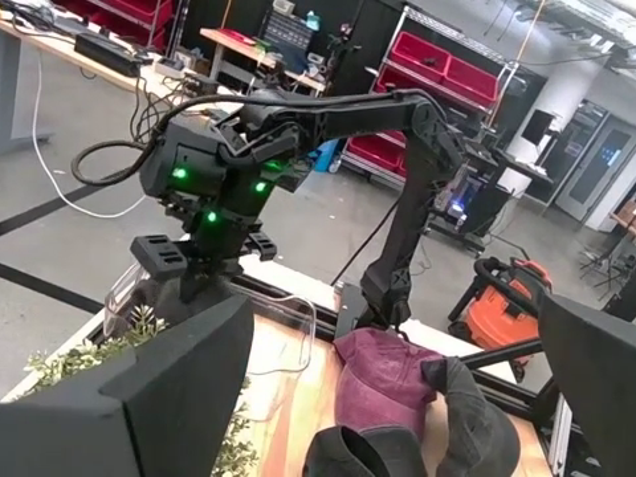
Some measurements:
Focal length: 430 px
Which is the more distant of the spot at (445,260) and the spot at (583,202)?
Probably the spot at (583,202).
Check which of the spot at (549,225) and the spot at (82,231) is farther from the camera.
It would be the spot at (549,225).
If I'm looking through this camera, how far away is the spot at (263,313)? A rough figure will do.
That's 0.8m.
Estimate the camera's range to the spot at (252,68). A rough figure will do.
Around 4.7m.
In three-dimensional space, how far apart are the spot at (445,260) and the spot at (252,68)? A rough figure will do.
Looks like 2.9m.
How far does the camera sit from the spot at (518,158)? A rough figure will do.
The camera is 4.2m from the spot at (518,158).
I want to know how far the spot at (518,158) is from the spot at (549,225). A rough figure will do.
Around 1.5m.
